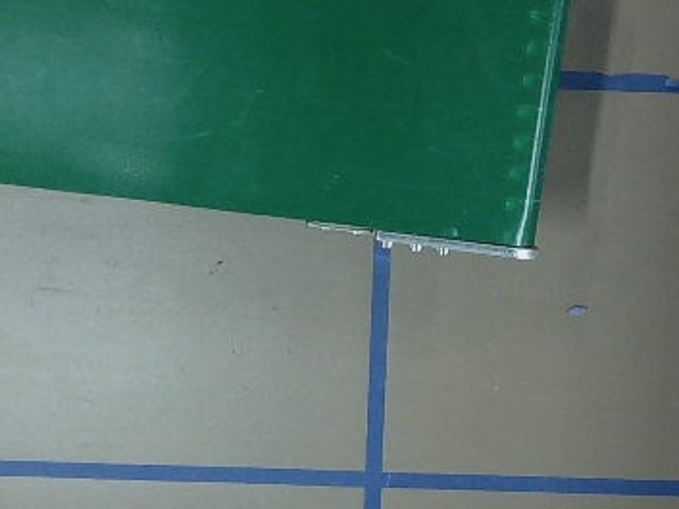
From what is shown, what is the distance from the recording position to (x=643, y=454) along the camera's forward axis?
521 mm

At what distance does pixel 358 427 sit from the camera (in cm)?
53.3

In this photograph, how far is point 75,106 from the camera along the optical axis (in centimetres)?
43.8

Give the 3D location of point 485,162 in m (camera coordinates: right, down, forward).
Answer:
(0.070, -0.045, 0.424)

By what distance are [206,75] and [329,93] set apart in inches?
2.31

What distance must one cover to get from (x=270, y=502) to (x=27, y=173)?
9.45 inches

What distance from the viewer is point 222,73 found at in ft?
1.407

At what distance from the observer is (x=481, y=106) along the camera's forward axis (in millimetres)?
419

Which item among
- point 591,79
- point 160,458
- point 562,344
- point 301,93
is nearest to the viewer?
point 301,93

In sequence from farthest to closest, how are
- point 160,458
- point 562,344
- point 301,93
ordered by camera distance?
point 160,458 > point 562,344 > point 301,93

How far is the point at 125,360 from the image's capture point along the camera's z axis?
21.17 inches

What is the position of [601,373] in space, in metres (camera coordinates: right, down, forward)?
(0.154, 0.071, 0.514)

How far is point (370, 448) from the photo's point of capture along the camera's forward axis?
0.535 meters

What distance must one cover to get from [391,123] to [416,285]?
0.121 m

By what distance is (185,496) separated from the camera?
0.551 metres

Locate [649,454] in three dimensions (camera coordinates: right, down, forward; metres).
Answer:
(0.186, 0.121, 0.521)

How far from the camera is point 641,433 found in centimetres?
51.8

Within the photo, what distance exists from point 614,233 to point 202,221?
0.236 meters

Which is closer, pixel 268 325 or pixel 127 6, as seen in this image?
pixel 127 6

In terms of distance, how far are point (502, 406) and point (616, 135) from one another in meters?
0.172

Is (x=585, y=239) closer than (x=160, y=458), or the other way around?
(x=585, y=239)

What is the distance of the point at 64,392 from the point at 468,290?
0.245m

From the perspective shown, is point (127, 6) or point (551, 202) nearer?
point (127, 6)
